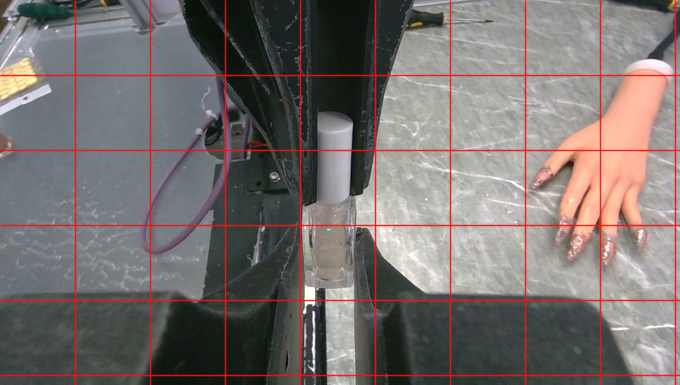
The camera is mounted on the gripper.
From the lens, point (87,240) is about 404 mm away.
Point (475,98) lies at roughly 462 mm from the camera.
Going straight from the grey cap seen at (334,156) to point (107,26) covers 721 mm.
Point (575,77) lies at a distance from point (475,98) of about 139 mm.
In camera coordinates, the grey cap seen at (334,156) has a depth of 115 mm.
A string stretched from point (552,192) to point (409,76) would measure 240 mm.
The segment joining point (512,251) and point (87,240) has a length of 477 mm.
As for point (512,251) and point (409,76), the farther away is point (409,76).
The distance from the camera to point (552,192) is 385 mm.
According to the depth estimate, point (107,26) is 621 mm from the camera.
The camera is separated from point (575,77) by 464 mm.
